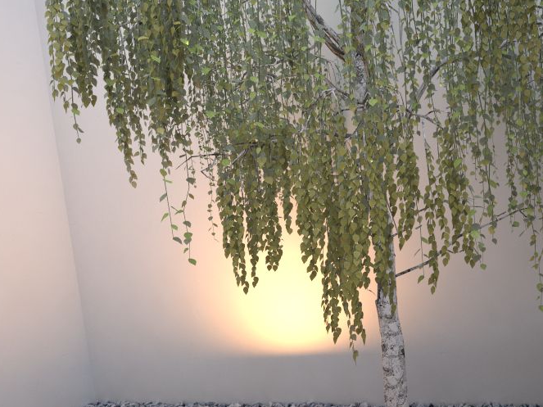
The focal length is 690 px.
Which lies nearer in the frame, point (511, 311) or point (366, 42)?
point (366, 42)

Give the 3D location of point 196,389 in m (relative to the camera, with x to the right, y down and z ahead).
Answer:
(-0.44, 1.13, 4.30)

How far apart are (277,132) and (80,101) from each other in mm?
2590

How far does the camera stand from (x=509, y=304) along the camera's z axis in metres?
3.24

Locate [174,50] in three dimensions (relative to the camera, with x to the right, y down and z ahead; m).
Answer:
(-0.29, -0.45, 2.26)

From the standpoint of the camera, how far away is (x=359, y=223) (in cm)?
192

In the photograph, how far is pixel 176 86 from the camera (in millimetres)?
2548

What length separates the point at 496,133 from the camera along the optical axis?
3.25m

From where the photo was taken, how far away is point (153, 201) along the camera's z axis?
14.4ft

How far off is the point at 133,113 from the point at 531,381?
2.19 meters

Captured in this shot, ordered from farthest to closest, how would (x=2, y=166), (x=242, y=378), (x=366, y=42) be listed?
(x=2, y=166), (x=242, y=378), (x=366, y=42)

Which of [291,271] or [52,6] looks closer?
[52,6]

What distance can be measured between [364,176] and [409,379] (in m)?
1.93

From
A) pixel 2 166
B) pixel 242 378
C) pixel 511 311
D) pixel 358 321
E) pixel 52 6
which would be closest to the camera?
pixel 358 321

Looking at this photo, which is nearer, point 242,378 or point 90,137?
point 242,378

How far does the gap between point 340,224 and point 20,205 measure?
2908 mm

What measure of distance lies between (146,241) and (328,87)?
5.06 feet

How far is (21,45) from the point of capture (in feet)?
15.2

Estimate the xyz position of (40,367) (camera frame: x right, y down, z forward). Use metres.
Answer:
(-1.33, 0.99, 4.43)

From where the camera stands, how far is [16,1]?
15.3 feet

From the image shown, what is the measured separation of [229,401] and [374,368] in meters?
0.99

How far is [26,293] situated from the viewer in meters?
4.43

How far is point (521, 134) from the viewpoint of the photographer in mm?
2169
